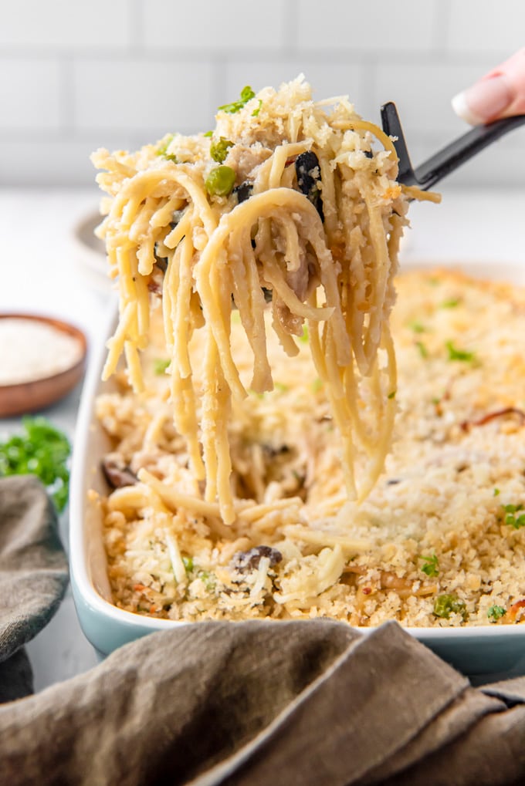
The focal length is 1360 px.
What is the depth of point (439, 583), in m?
0.534
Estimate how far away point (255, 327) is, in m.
0.526
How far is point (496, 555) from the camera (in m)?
0.548
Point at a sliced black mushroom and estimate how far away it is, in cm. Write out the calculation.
Position in the image: (310, 178)
Edges: (303, 153), (321, 220)
Size in the image = √((321 - 303)² + (220 - 153)²) = 69 px
Real size ≈ 2.7 cm
Distance = focal length · real size / size in the image = 1360 · 2.7 / 69 = 53.2 cm
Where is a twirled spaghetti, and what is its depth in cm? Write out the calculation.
Position in the image: (259, 244)
Edges: (235, 517), (244, 92)
Size in the image = √((244 - 235)² + (517 - 92)²) = 425 px
Real size ≈ 16.5 cm
Distance = focal length · real size / size in the image = 1360 · 16.5 / 425 = 52.8 cm
